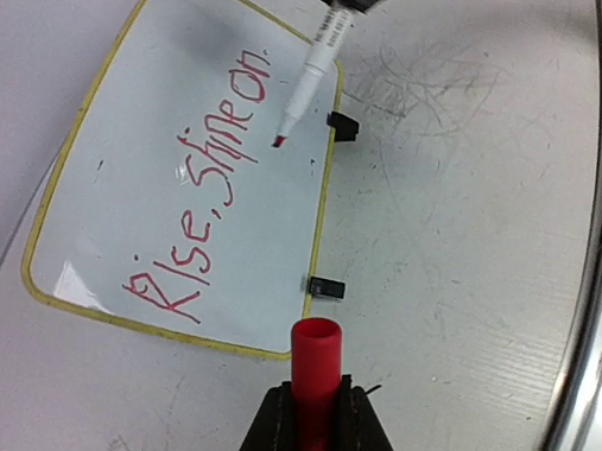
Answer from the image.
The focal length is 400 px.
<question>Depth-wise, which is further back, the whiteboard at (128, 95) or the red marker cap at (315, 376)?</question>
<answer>whiteboard</answer>
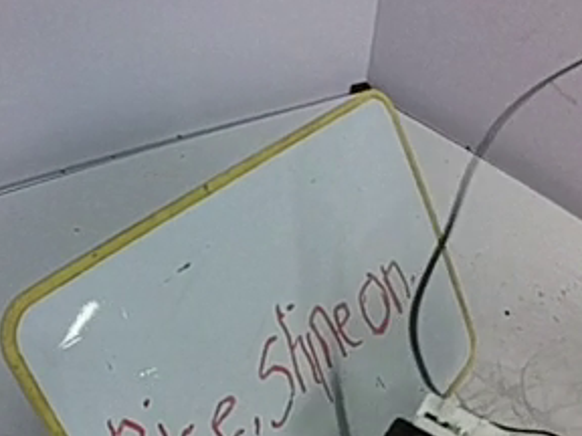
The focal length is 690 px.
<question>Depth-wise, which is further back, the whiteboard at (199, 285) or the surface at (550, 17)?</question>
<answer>surface at (550, 17)</answer>
